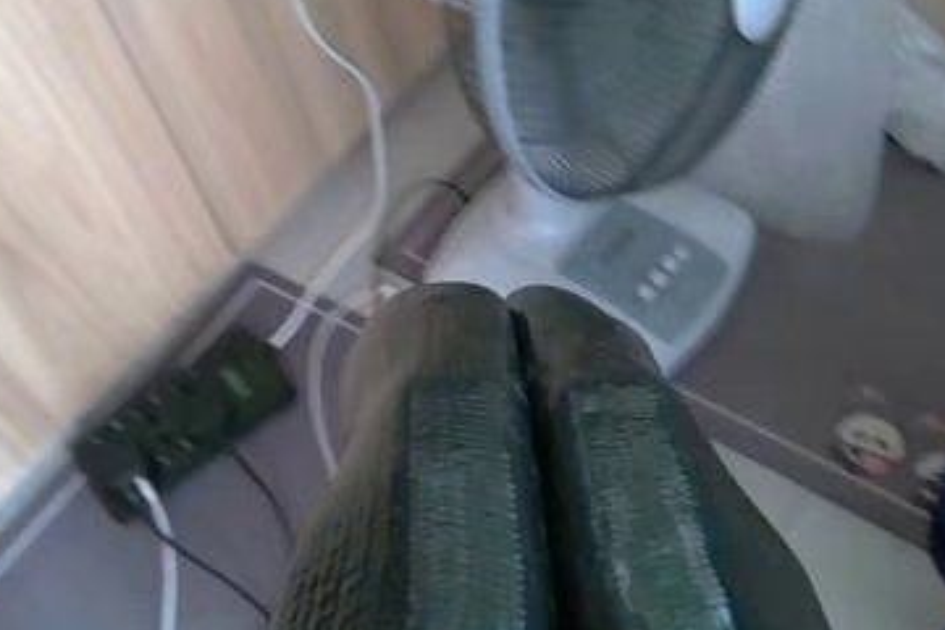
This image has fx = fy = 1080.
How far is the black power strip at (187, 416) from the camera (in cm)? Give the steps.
Actual size ≈ 19.8 cm
Opposite edges: (92, 490), (275, 349)
Apparent size = √((275 - 92)² + (490 - 349)²) = 231 px
Depth = focal length · actual size / apparent size = 1080 · 19.8 / 231 = 92.6 cm
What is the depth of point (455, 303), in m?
0.090
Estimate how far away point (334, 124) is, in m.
1.097
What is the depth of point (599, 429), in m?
0.067
